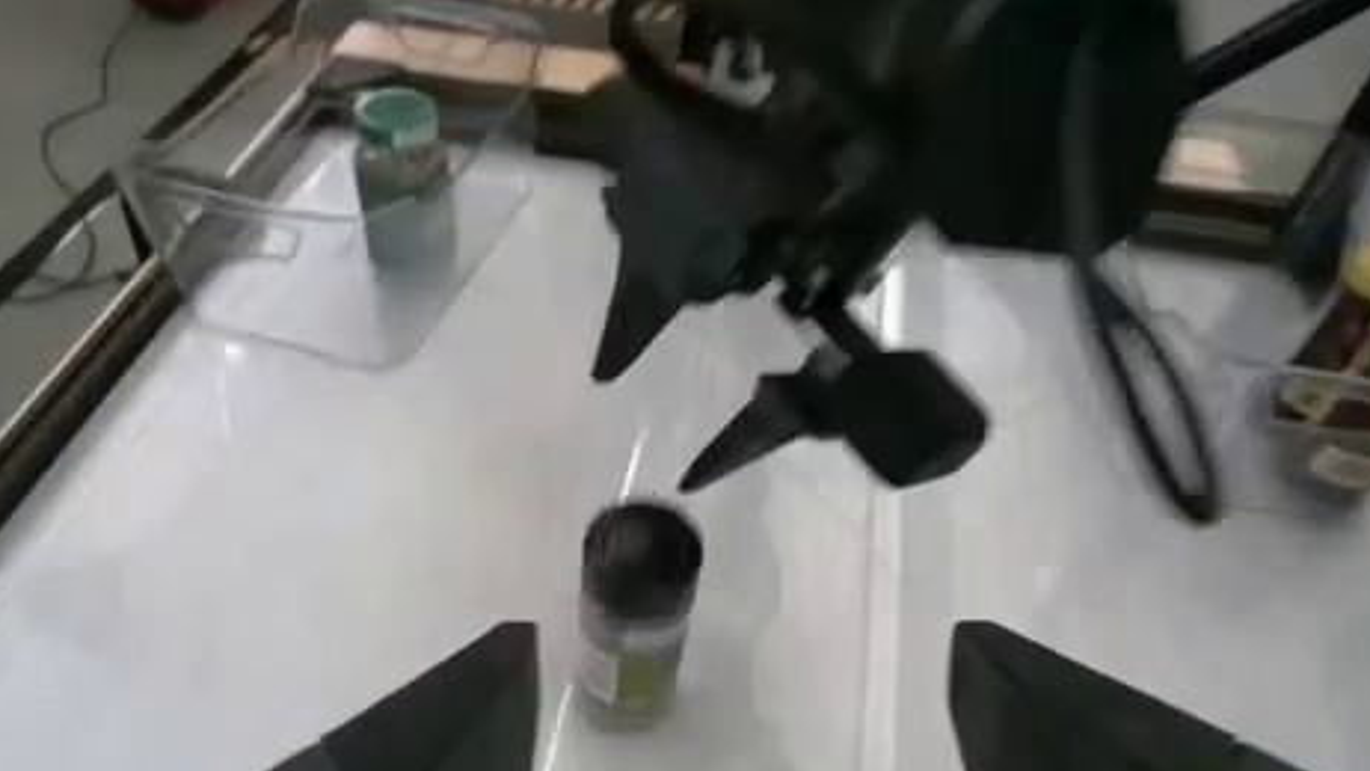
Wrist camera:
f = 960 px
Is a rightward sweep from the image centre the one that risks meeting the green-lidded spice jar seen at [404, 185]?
no

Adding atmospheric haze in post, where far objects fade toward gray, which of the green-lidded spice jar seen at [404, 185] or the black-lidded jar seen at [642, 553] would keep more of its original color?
the black-lidded jar

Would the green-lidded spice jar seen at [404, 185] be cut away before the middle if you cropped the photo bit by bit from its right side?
no

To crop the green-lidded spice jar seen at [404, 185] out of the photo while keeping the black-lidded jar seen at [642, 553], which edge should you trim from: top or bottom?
top

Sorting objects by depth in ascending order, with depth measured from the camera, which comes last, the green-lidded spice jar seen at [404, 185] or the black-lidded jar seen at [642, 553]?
the green-lidded spice jar

